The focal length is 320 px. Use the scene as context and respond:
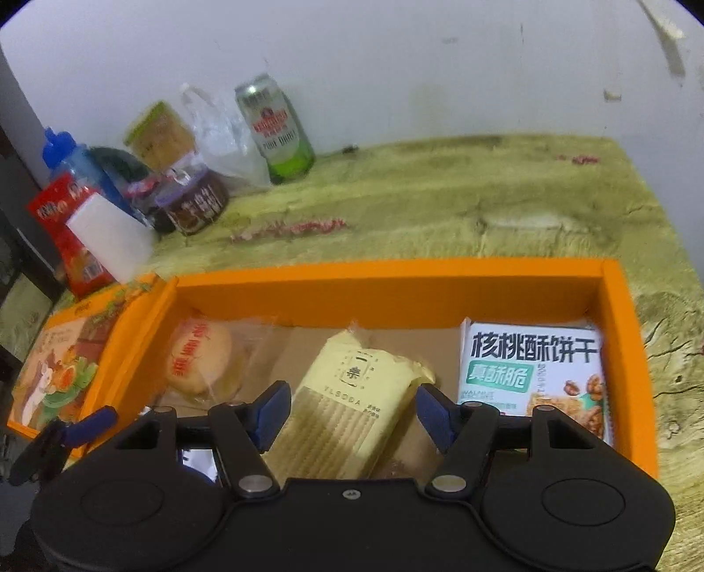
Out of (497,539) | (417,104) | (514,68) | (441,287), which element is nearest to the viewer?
(497,539)

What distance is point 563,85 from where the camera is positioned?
0.285 m

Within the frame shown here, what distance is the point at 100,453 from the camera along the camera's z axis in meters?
0.051

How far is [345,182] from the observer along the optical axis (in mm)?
408

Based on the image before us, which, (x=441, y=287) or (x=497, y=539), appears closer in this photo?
(x=497, y=539)

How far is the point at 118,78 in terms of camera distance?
0.389 meters

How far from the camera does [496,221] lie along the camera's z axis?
28.1 cm

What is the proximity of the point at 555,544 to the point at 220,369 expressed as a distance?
23.5 cm

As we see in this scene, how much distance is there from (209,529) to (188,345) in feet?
0.751

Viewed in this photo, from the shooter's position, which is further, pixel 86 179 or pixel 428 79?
pixel 86 179

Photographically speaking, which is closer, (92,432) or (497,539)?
(497,539)

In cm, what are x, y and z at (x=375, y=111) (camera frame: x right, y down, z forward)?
(3.1, -27.9, 40.6)

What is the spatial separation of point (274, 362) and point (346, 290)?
87 millimetres

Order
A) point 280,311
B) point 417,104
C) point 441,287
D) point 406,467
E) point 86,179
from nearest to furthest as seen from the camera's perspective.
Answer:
point 406,467 → point 441,287 → point 280,311 → point 417,104 → point 86,179

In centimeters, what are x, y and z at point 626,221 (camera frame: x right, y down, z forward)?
(26.4, -8.5, 22.9)

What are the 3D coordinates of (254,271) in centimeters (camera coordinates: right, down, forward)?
(-8.0, -3.1, 25.9)

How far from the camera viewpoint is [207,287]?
0.275m

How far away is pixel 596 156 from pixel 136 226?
2.291ft

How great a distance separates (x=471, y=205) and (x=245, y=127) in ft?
1.100

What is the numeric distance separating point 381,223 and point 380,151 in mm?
178

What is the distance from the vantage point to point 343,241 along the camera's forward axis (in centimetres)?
33.1

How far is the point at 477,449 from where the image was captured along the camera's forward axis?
0.069 metres

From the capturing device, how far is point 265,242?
0.380 m
